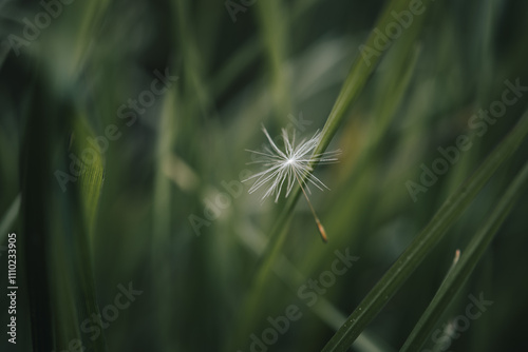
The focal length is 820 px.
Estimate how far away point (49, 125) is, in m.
0.074
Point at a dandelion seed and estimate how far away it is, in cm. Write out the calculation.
Pixel: (290, 169)
Edges: (247, 150), (328, 189)
Size in the image = sqrt((328 - 247)**2 + (189 - 150)**2) = 90 px
Physical size ~ 1.2 cm
Depth = focal length * physical size / size in the image = 820 * 1.2 / 90 = 10.9 cm
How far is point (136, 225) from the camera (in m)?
0.133
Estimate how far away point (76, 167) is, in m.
0.078
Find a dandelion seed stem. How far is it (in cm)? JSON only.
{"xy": [314, 212], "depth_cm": 9.6}
